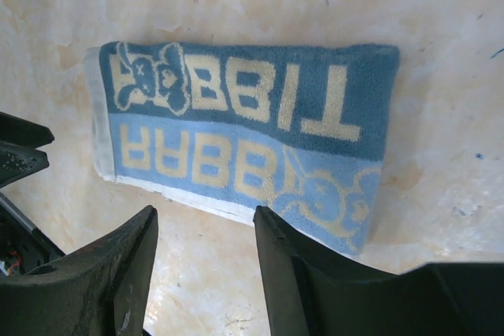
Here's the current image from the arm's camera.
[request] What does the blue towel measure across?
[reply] Roughly 13.3 cm.
